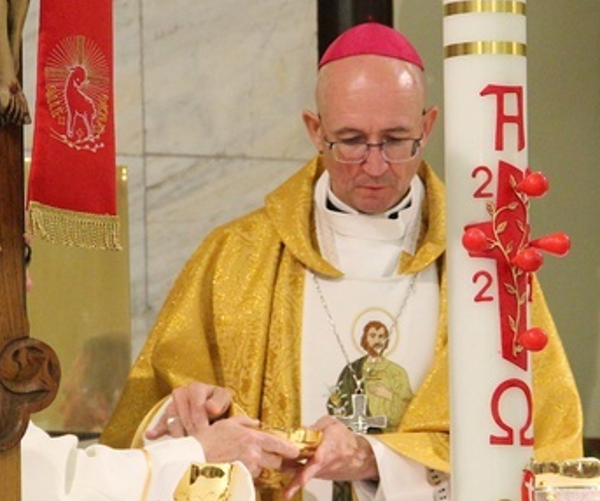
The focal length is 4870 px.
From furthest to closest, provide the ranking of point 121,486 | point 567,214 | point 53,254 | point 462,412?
point 567,214
point 53,254
point 121,486
point 462,412

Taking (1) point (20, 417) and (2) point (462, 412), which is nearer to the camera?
(2) point (462, 412)

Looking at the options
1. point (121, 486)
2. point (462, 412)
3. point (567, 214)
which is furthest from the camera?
point (567, 214)

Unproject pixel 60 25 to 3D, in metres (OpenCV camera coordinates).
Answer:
(-0.33, -0.31, 6.63)

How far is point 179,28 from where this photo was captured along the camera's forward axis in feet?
47.3

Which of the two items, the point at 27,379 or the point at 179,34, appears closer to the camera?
the point at 27,379

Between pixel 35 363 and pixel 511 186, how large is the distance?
138cm

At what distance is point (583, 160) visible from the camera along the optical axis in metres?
17.1

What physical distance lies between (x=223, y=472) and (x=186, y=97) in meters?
5.75

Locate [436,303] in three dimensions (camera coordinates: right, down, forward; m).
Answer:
(0.31, 0.12, 10.94)

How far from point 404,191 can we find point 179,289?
1.85 ft

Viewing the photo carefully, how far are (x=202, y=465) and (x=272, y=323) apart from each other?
7.03ft

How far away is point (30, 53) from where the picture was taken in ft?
45.1

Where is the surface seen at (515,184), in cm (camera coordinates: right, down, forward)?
(23, -7, 521)

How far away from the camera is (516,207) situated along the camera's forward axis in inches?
205

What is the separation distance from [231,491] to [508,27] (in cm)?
368

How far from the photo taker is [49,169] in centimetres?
663

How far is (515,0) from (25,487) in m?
3.97

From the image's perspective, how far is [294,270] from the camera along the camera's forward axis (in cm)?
1110

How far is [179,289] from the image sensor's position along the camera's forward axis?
11.0 meters

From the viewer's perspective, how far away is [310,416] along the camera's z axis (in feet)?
35.0

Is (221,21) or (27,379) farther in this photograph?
(221,21)

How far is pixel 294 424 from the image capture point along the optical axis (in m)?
10.6
